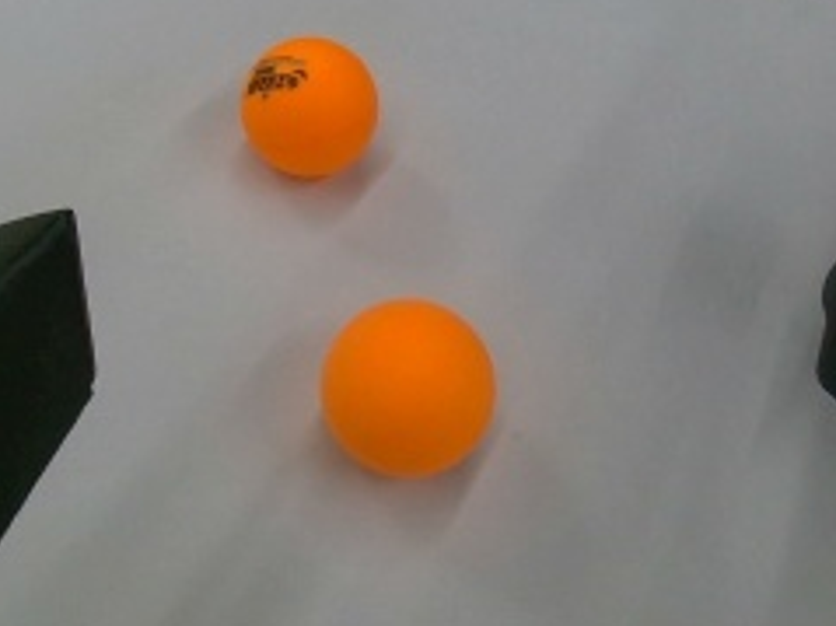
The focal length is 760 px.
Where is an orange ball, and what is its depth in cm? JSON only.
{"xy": [407, 368], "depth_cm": 16.4}
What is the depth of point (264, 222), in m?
0.221
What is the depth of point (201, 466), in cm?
17.8
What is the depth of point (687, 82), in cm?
28.8
